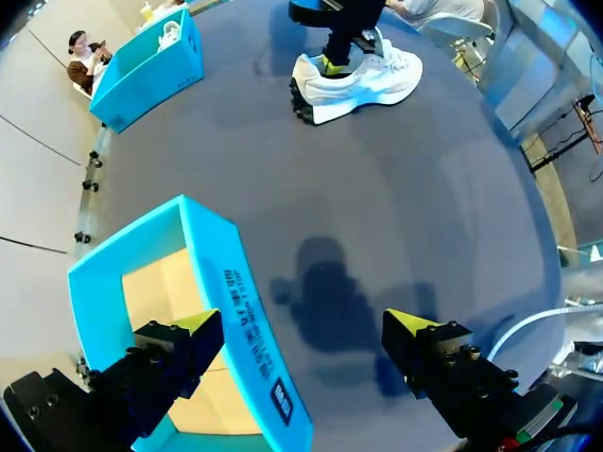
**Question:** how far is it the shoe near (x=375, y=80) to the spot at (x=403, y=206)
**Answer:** 21.6 cm.

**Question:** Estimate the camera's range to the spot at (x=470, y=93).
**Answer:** 35.7 cm.

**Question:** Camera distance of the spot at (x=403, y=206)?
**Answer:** 32.2 cm.

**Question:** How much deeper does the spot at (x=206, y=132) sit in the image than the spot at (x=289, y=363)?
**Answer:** 10.3 cm.

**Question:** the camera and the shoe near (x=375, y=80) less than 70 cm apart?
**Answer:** Yes.

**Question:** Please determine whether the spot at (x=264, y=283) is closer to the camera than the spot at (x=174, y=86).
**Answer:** Yes.

